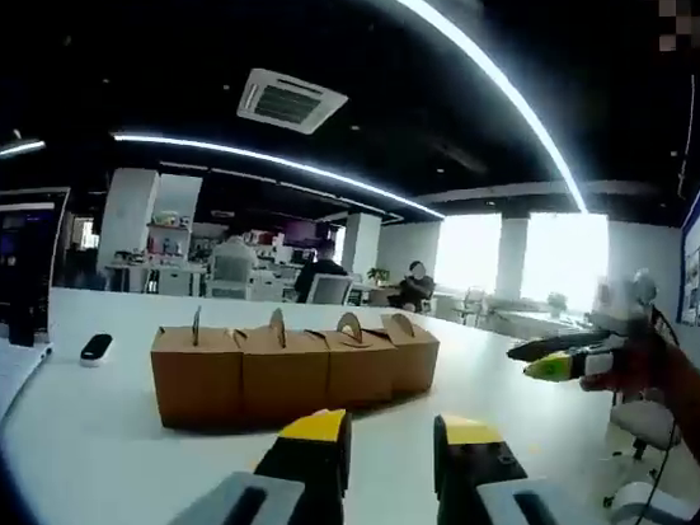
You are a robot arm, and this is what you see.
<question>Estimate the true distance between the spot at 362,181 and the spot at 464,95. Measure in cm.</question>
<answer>~255.0 cm</answer>
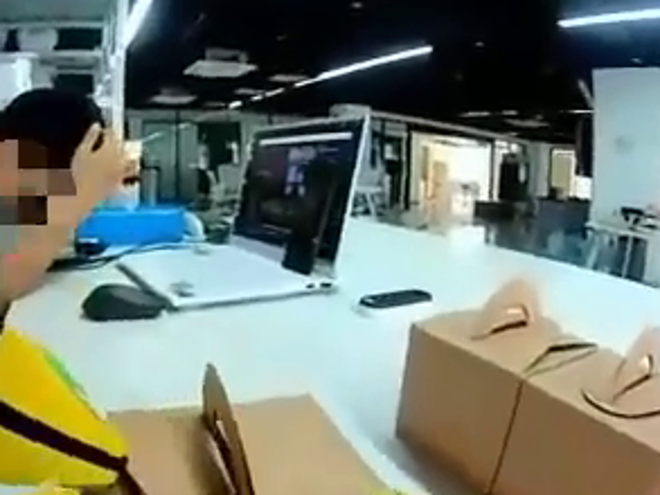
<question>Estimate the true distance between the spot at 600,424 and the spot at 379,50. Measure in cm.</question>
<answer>~524.5 cm</answer>
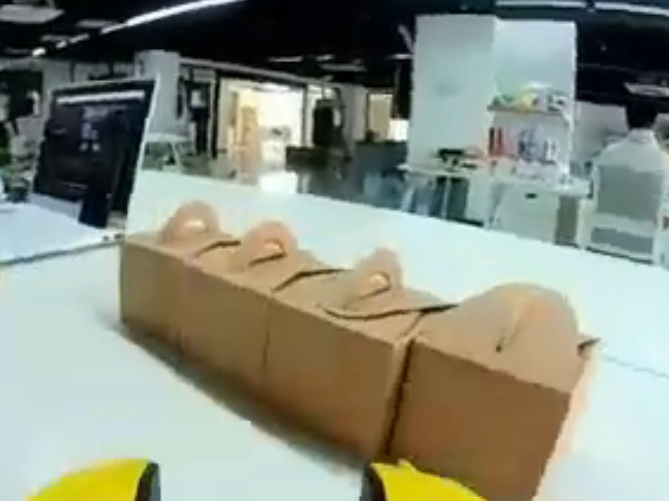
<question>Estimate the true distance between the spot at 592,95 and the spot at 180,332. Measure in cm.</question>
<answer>~567.3 cm</answer>
